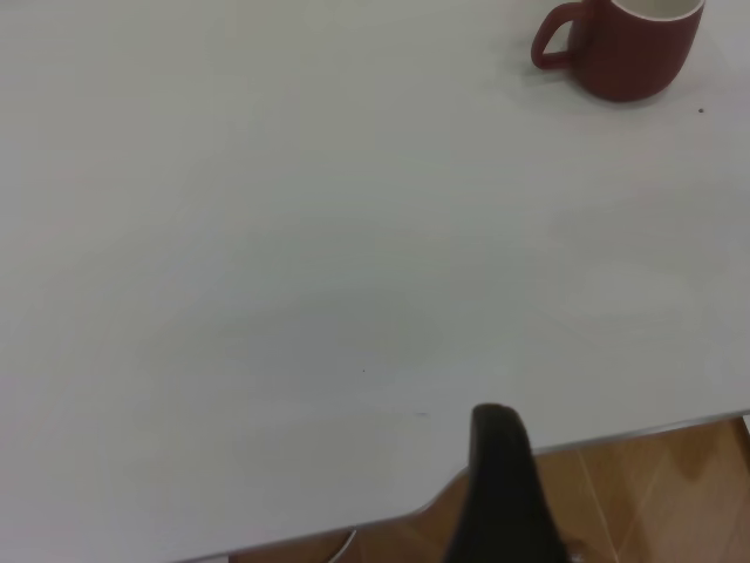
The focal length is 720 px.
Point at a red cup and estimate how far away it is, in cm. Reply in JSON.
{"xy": [620, 45], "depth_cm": 54.4}
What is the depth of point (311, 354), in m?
0.500
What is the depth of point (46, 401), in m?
0.486
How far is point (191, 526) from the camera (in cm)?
45.2
